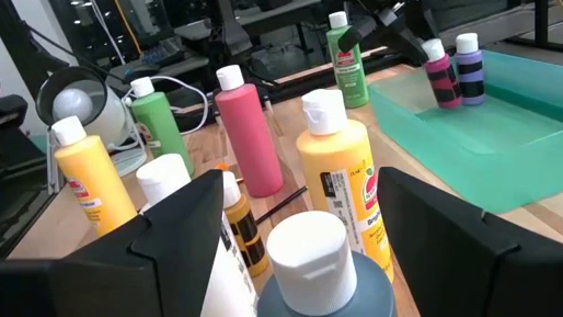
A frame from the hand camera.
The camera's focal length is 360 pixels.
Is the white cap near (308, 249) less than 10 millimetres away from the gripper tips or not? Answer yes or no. No.
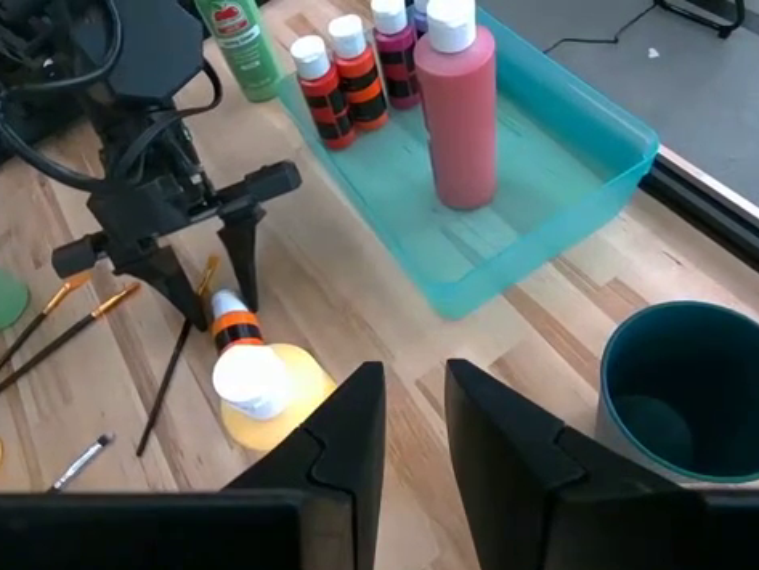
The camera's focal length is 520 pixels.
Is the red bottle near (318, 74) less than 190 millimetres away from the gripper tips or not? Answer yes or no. No.
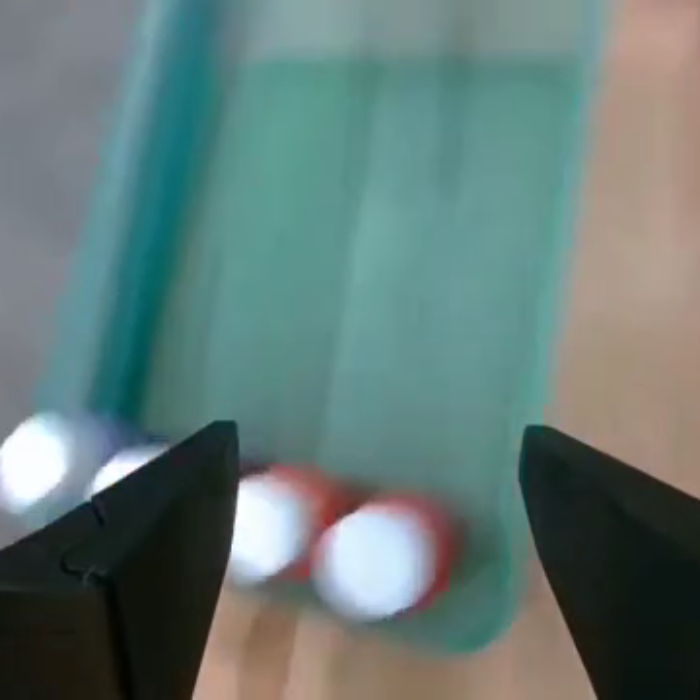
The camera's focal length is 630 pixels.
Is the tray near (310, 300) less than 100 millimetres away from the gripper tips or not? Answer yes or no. No.
